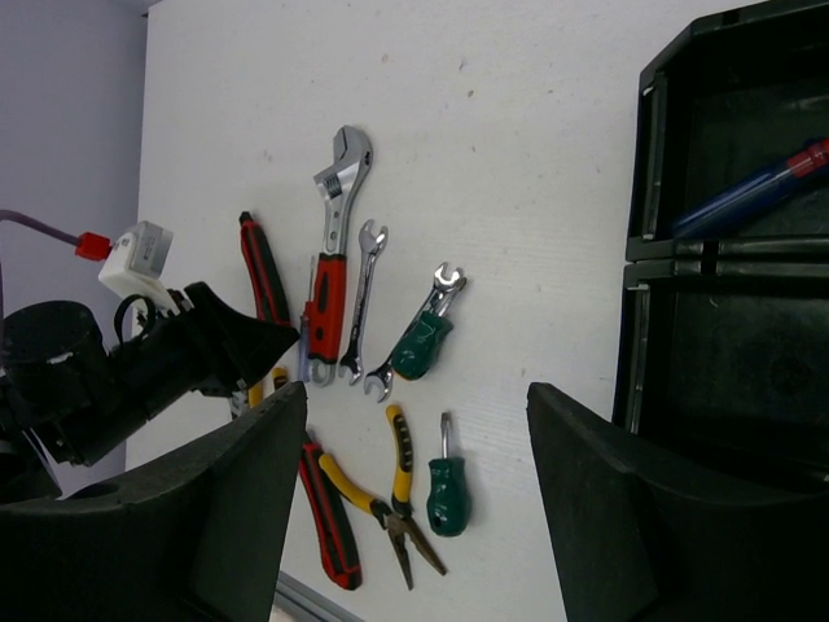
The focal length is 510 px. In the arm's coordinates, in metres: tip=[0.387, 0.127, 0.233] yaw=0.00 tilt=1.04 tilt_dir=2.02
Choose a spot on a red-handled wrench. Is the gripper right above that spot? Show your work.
Red-handled wrench: pixel (338, 182)
Going straight down, the gripper lands at: (616, 365)
Error right in the picture ≈ -0.257 m
Error up in the picture ≈ 0.170 m
Picture right, in the arm's axes = (cos(yaw), sin(yaw)) = (cos(0.00), sin(0.00)) = (1.000, 0.000)
Picture up, in the arm's axes = (-sin(yaw), cos(yaw)) = (0.000, 1.000)
Move = error right × picture right + error up × picture up = -0.257 × (1.000, 0.000) + 0.170 × (0.000, 1.000) = (-0.257, 0.170) m
Goal = tip + move = (0.387, 0.127) + (-0.257, 0.170) = (0.130, 0.297) m
Length of the move = √((-0.257)² + 0.170²) = 0.308 m
Lined up (within 0.02 m)? 0.308 ≥ 0.02, so no
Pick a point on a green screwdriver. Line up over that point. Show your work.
Green screwdriver: pixel (450, 504)
Going straight down, the gripper lands at: (616, 365)
Error right in the picture ≈ -0.132 m
Error up in the picture ≈ -0.111 m
Picture right, in the arm's axes = (cos(yaw), sin(yaw)) = (cos(0.00), sin(0.00)) = (1.000, 0.000)
Picture up, in the arm's axes = (-sin(yaw), cos(yaw)) = (0.000, 1.000)
Move = error right × picture right + error up × picture up = -0.132 × (1.000, 0.000) + (-0.111) × (0.000, 1.000) = (-0.132, -0.111) m
Goal = tip + move = (0.387, 0.127) + (-0.132, -0.111) = (0.255, 0.016) m
Length of the move = √((-0.132)² + (-0.111)²) = 0.172 m
Lined up to begin with (within 0.02 m)? 0.172 ≥ 0.02, so no
